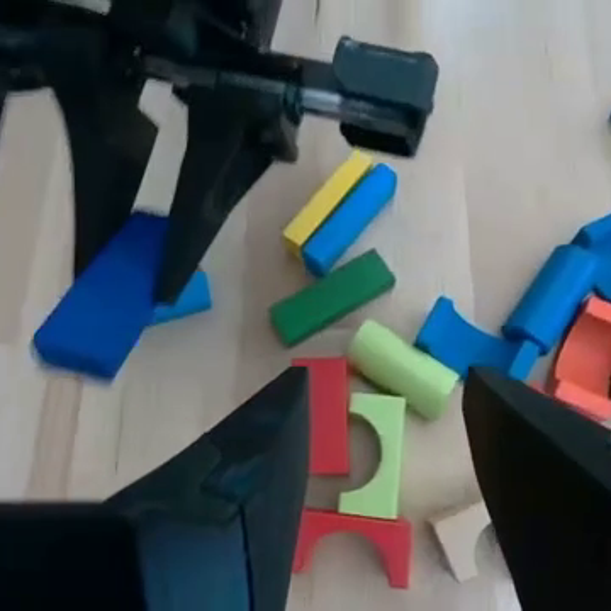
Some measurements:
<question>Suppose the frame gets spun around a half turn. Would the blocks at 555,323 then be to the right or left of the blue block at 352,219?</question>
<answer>Left.</answer>
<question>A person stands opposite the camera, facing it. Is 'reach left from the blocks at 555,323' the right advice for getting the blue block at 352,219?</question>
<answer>No.</answer>
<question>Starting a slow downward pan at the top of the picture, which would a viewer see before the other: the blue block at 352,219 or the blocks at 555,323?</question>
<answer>The blue block.</answer>
